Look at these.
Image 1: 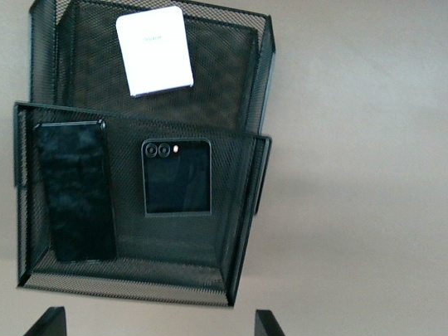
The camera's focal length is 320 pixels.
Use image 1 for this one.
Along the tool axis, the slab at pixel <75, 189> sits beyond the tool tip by 18.7cm.
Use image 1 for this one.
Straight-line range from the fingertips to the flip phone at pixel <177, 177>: 19.6cm.
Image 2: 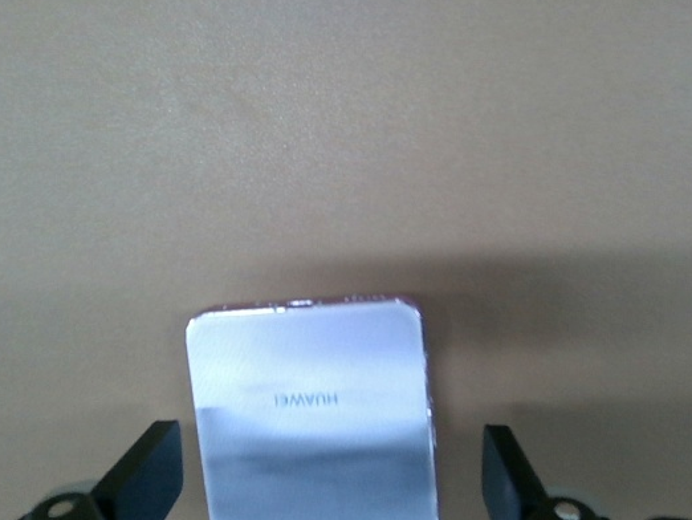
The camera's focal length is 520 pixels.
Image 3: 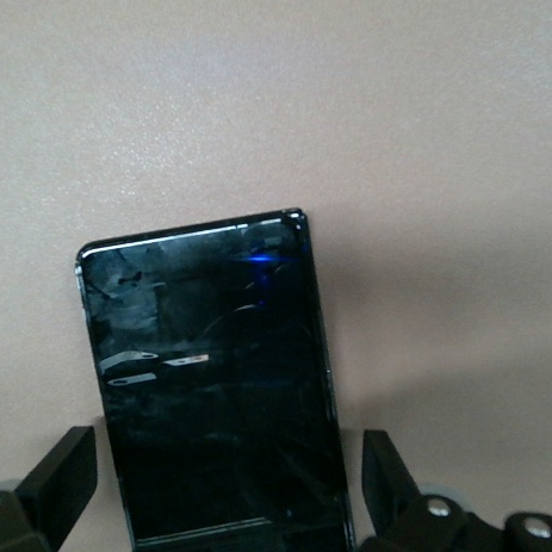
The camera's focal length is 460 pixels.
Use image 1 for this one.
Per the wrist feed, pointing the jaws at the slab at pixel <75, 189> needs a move up.
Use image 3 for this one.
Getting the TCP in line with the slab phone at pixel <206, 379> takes 0.7cm to the left and 3.1cm up.
